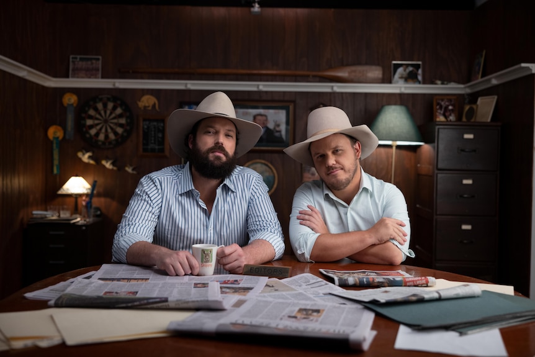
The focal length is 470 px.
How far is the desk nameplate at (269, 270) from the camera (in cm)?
160.4
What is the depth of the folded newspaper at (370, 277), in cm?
144.5
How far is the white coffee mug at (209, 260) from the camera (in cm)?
155.3
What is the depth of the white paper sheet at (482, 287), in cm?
148.8
